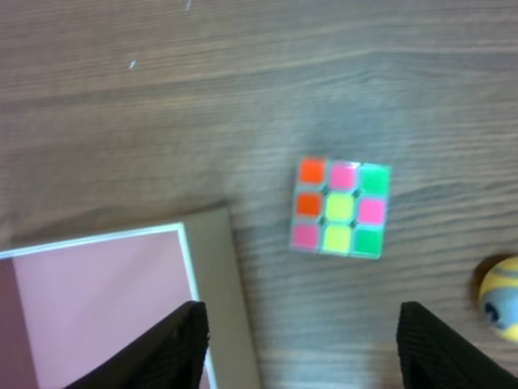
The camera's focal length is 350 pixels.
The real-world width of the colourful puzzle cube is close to 5.5 centimetres.
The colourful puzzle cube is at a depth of 20.9 centimetres.
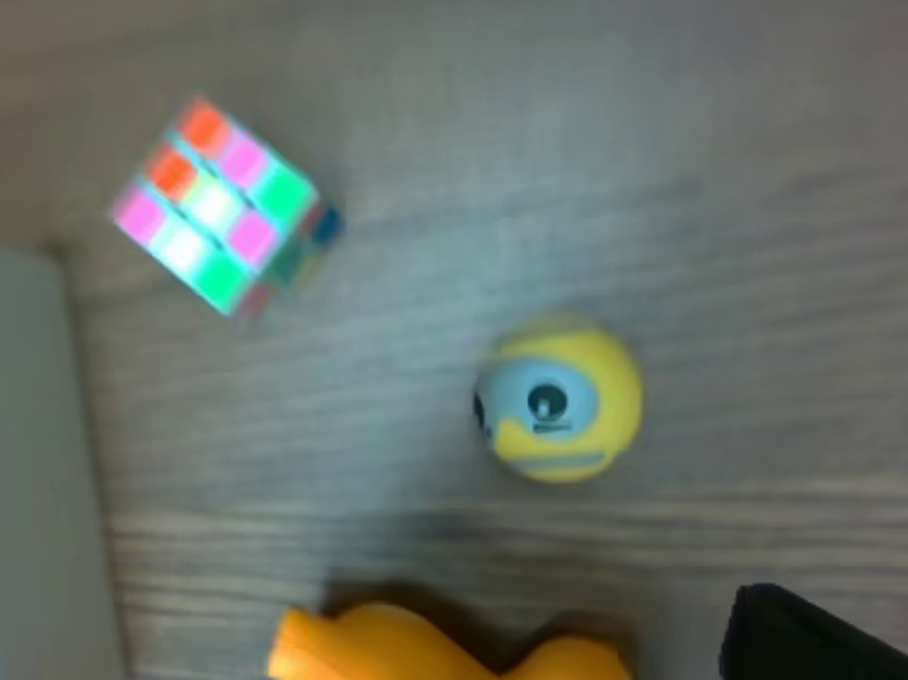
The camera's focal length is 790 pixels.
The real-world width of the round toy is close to 5.4 centimetres.
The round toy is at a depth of 25.6 centimetres.
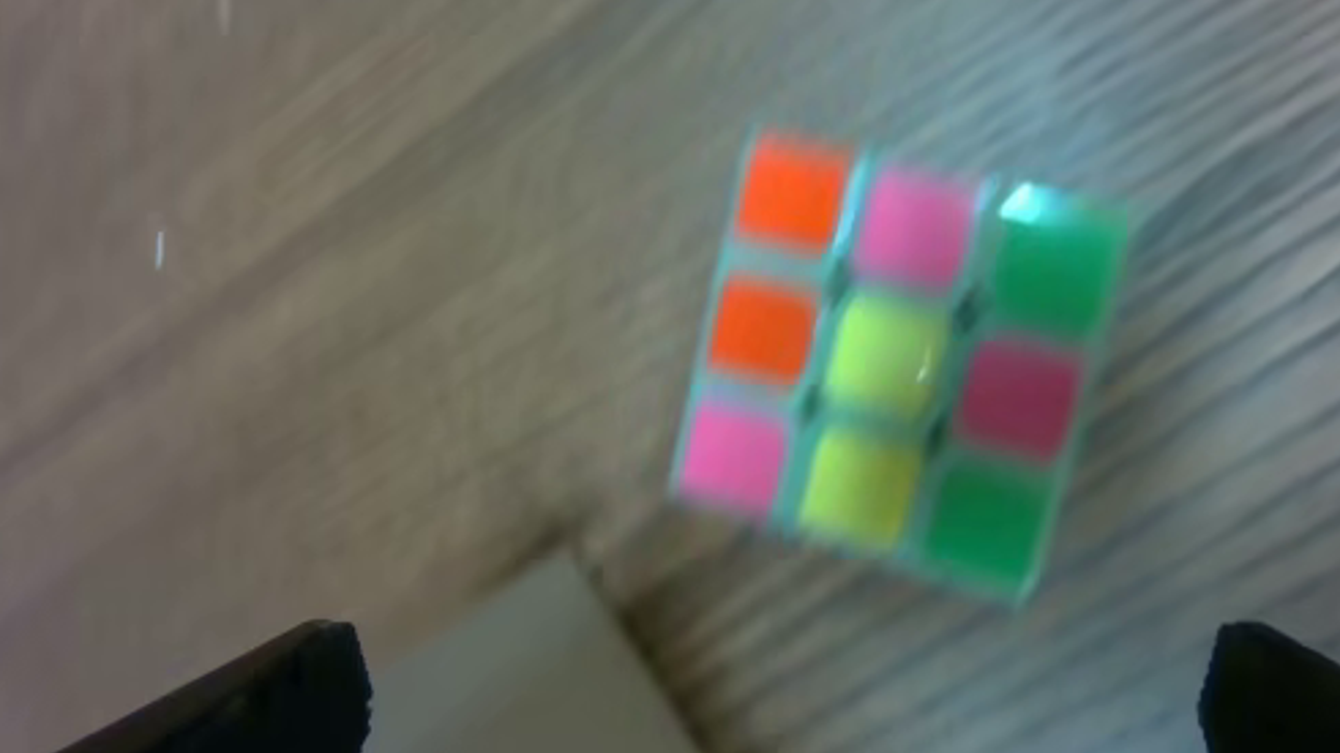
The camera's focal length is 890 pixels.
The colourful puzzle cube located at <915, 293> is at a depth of 12.4 centimetres.
